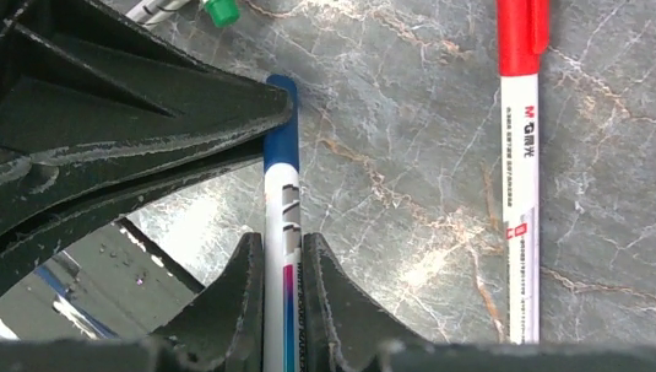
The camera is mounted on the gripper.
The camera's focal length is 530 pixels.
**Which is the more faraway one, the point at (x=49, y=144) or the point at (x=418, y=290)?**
point at (x=418, y=290)

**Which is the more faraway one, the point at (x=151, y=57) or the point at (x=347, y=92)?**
point at (x=347, y=92)

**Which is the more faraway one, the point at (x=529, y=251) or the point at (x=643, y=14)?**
point at (x=529, y=251)

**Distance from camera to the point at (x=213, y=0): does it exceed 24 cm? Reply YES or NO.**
NO.

